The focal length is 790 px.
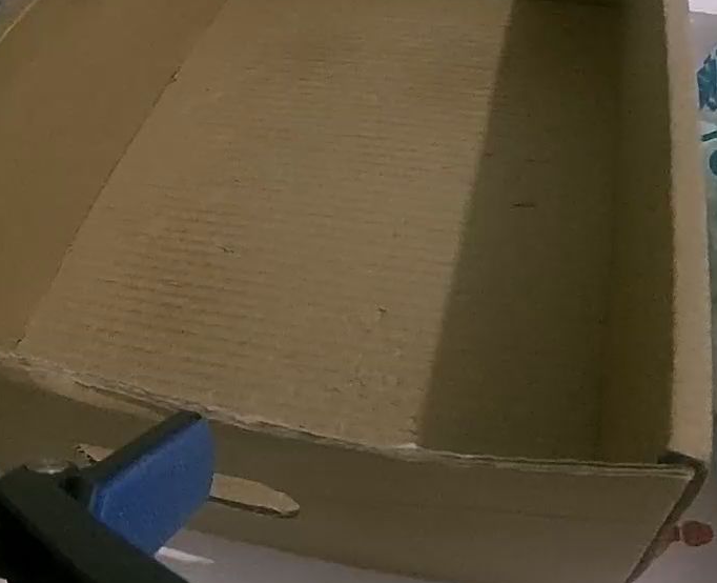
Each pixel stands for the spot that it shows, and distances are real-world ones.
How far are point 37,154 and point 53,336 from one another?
0.290 feet

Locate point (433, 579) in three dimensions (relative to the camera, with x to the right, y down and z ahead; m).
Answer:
(0.025, 0.105, 0.273)

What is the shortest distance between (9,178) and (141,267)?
7.9 centimetres

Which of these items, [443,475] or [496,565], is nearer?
[443,475]

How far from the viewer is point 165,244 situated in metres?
0.387

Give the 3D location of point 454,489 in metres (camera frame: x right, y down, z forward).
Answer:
(0.024, 0.052, 0.199)

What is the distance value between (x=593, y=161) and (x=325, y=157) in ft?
0.459

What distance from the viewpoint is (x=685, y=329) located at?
191 mm

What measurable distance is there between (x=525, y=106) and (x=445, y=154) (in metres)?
0.057

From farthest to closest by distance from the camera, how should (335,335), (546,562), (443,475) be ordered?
(335,335)
(546,562)
(443,475)

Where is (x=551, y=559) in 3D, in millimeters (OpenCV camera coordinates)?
(58, 84, 228)

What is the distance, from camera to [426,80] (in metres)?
0.437

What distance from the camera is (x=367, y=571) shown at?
0.283 metres

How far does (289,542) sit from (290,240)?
0.154 m

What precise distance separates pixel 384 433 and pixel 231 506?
0.258ft

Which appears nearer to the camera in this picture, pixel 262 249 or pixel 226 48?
pixel 262 249

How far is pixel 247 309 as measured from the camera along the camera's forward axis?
1.174ft

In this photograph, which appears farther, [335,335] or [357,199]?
[357,199]

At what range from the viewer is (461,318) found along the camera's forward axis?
34.1 centimetres

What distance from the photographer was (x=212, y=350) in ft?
1.138

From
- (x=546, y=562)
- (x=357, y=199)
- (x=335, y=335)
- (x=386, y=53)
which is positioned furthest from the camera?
(x=386, y=53)

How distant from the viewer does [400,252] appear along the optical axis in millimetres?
367

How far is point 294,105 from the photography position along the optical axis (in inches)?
17.24
